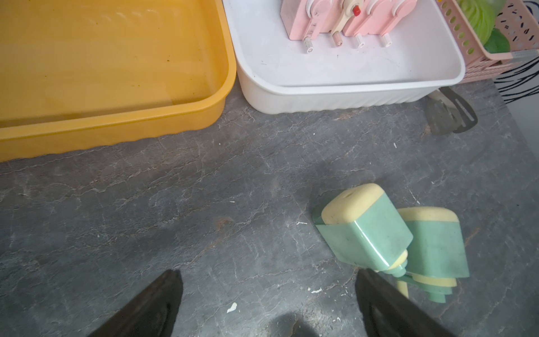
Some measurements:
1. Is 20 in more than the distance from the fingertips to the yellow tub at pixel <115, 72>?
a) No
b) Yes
b)
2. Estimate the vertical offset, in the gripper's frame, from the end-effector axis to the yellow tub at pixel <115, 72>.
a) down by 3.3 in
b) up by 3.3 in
b)
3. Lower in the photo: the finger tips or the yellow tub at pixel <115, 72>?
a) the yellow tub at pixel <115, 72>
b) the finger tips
b)
